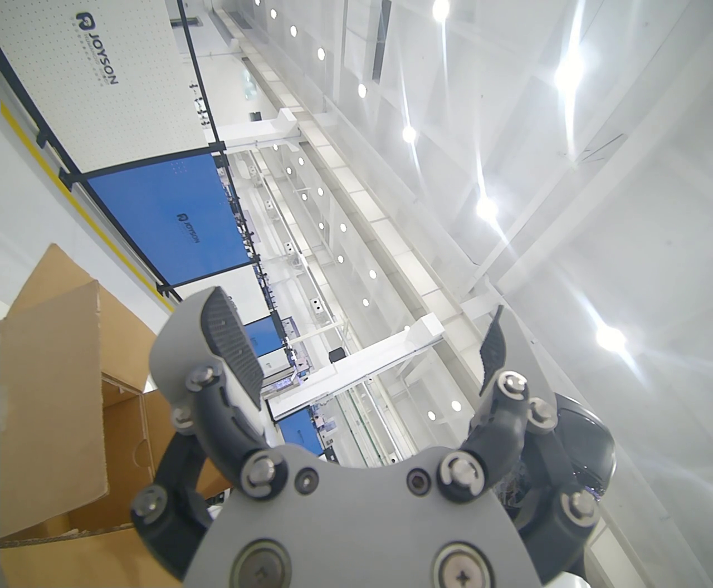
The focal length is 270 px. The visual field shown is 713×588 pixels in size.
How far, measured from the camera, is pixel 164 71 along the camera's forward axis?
1.613m

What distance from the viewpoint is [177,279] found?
293.8 centimetres

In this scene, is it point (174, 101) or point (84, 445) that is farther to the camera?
point (174, 101)

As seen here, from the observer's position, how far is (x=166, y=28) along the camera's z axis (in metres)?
1.452

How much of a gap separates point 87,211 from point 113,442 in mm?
2417

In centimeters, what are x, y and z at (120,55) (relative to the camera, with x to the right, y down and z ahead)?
(-147.9, -145.4, 143.6)

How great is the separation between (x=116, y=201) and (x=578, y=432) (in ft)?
9.930

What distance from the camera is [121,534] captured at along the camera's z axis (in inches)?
12.11

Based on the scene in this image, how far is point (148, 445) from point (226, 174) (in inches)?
97.92

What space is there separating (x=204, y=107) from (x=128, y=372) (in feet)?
7.282

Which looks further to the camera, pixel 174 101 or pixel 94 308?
pixel 174 101

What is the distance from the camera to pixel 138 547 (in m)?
0.317

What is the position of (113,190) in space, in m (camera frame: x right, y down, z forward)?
(-1.964, -0.817, 1.975)

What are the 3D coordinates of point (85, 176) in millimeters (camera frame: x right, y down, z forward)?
(-2043, -864, 1804)

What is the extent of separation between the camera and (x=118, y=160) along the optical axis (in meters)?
1.850

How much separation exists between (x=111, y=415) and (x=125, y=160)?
227.2 cm

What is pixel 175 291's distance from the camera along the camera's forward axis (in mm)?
3022

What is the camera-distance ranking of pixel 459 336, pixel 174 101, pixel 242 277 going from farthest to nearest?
1. pixel 459 336
2. pixel 242 277
3. pixel 174 101

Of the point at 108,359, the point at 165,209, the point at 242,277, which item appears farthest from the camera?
the point at 242,277

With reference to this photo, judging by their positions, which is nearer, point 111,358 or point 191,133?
point 111,358

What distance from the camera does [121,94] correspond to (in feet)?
5.205

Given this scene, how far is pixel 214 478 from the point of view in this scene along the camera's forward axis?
0.466 metres

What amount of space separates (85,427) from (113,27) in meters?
2.333
